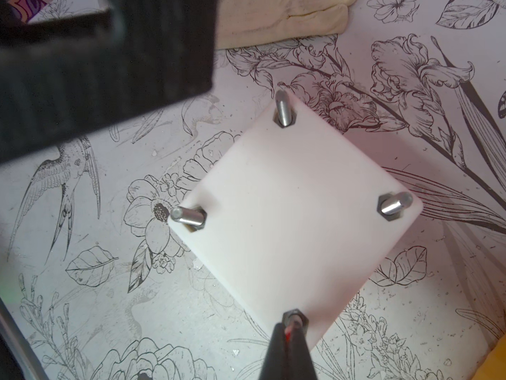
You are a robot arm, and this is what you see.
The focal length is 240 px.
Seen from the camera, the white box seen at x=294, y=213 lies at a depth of 5.3 inches.
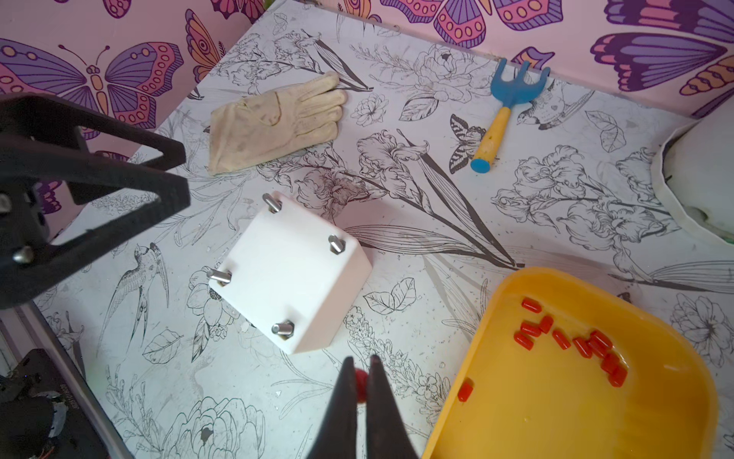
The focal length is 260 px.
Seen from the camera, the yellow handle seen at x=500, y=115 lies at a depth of 14.3 inches.
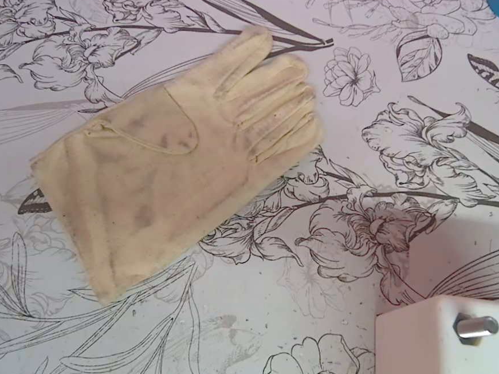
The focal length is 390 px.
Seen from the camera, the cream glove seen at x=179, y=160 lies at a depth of 12.7 inches.
